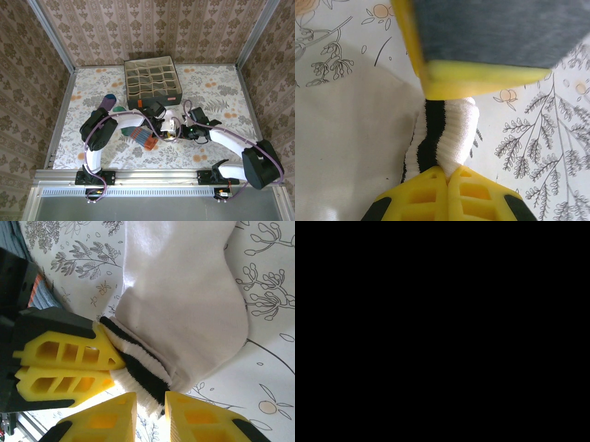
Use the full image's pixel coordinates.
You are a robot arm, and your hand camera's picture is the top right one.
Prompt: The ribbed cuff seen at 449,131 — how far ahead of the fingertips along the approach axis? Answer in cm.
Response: approx. 0.7 cm

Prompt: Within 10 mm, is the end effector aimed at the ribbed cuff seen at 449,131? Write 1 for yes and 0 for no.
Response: 0

